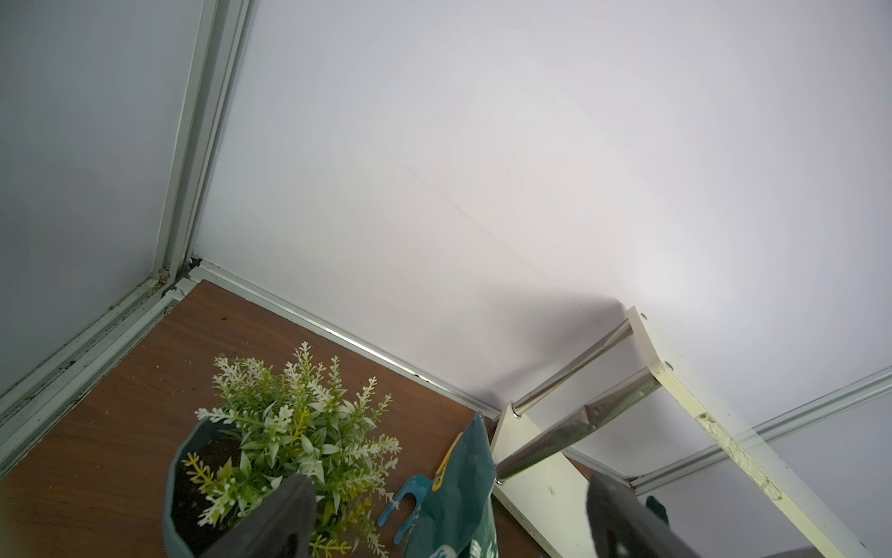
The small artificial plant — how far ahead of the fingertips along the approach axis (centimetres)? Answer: Along where the gripper points, the separation between its tips and the small artificial plant is 9.2 cm.
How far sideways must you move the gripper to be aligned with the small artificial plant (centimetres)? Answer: To line the gripper up with the small artificial plant, it needs to move 10.2 cm left.
